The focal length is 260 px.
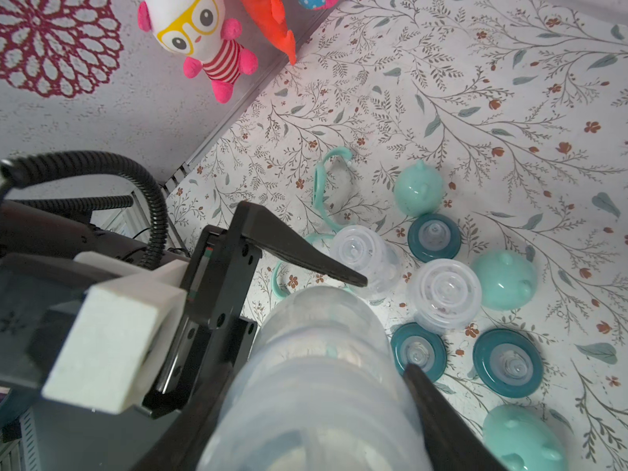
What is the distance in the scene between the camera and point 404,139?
0.425 metres

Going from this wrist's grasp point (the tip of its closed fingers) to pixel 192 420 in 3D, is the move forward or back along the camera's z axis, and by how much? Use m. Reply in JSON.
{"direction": "back", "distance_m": 0.026}

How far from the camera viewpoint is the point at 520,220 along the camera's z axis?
13.30 inches

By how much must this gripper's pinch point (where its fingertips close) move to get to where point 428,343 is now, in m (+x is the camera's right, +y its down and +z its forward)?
(0.139, 0.075, 0.228)

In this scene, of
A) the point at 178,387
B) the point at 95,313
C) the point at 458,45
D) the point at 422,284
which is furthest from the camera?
the point at 458,45

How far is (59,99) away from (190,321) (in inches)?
21.58

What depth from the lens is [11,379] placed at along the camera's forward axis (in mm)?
76

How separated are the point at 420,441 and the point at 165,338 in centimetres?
8.9

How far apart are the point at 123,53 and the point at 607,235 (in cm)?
77.0

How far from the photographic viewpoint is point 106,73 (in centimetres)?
47.6

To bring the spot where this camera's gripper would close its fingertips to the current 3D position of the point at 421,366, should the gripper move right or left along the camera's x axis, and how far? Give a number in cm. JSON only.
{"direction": "right", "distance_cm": 12.9}

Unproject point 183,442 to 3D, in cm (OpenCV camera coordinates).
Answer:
(-3.2, 4.7, 6.5)

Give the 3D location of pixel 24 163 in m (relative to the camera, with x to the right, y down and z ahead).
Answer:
(-0.097, -0.022, 0.089)

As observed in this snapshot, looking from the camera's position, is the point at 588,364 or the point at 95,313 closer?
the point at 95,313

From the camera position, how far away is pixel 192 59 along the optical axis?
18.21 inches

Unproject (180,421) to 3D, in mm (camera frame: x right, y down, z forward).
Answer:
(-35, 45, 69)

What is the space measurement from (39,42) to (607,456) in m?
0.874

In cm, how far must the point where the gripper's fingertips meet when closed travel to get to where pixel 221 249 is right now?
10.0

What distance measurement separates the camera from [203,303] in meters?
0.156

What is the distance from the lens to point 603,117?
33.2 cm

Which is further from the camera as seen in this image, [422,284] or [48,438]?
[48,438]

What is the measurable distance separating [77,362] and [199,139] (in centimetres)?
68.4

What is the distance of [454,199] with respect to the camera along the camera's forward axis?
374 mm

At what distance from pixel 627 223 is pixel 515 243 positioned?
0.371 feet

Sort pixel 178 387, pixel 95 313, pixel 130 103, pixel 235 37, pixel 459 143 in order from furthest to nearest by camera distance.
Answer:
1. pixel 130 103
2. pixel 235 37
3. pixel 459 143
4. pixel 178 387
5. pixel 95 313

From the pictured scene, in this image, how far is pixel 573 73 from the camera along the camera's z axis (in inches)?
14.08
